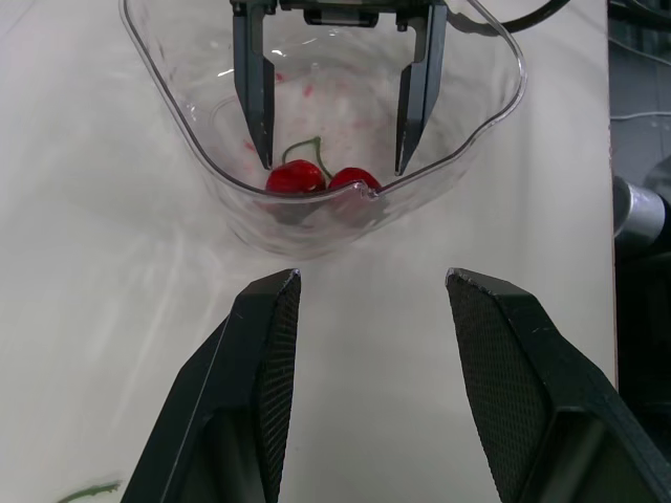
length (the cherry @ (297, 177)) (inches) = 1.1
